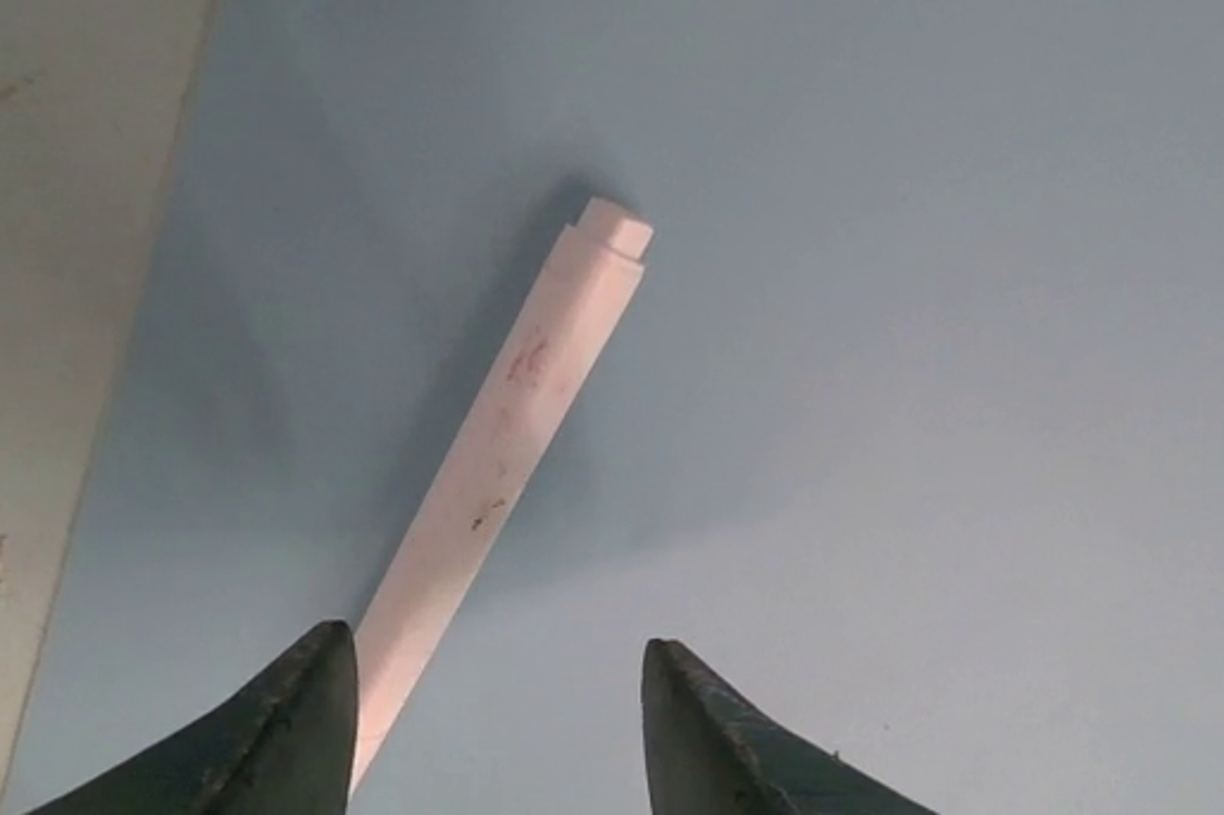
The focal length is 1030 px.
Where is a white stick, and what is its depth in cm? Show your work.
Location: (591, 270)
Opposite edges: (436, 474), (508, 511)
Size in pixels = √((508 − 436)² + (511 − 474)²) = 81 px
True size ≈ 1.2 cm
Depth = focal length × true size ÷ size in pixels = 1030 × 1.2 ÷ 81 = 15.3 cm
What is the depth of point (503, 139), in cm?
14.5
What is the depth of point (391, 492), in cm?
16.6
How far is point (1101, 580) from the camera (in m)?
0.17
